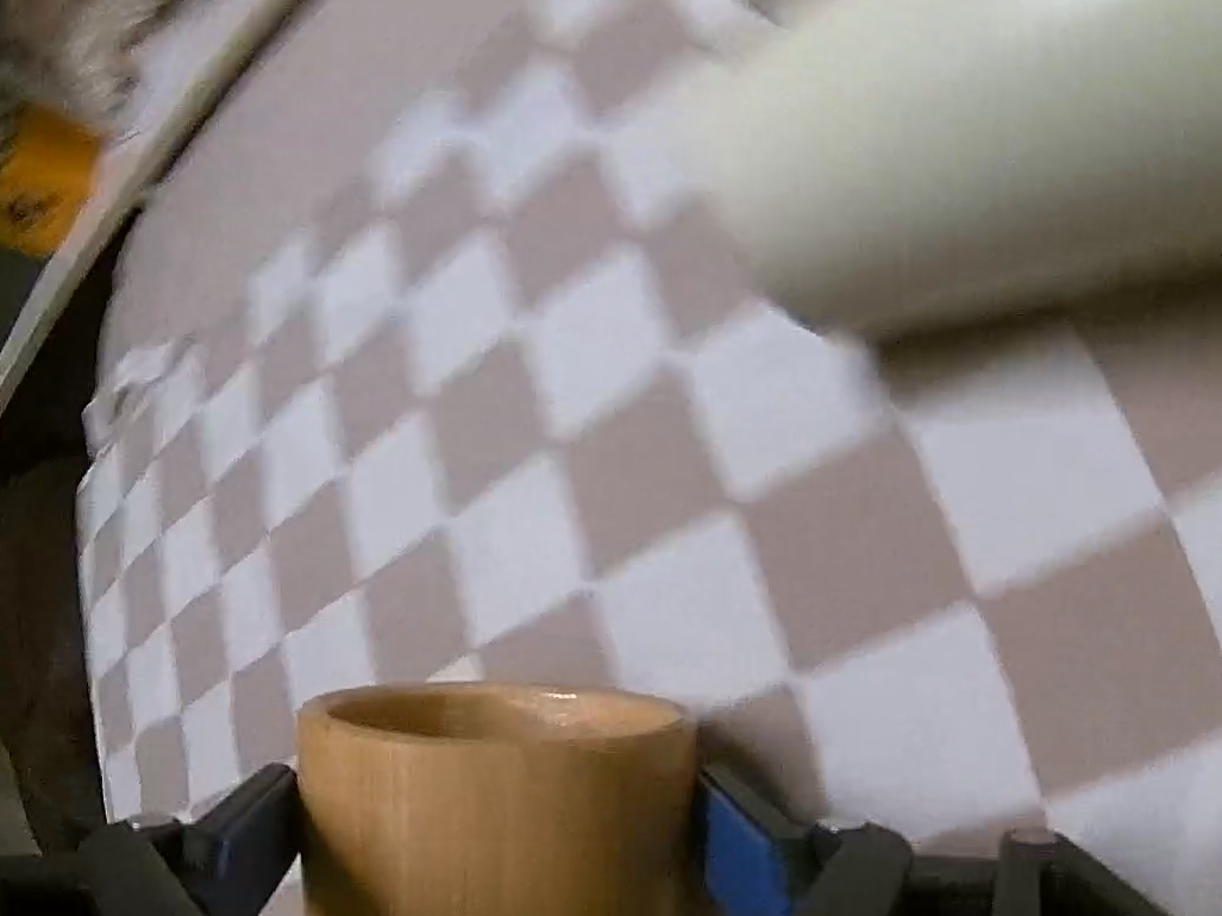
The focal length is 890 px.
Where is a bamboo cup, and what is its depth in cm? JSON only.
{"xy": [493, 857], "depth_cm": 10.9}
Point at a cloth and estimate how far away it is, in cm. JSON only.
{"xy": [721, 512], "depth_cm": 18.5}
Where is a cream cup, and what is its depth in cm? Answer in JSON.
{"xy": [1044, 131], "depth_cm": 9.2}
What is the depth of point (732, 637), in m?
0.180
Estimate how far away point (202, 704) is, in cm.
32.3
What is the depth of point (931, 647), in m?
0.150
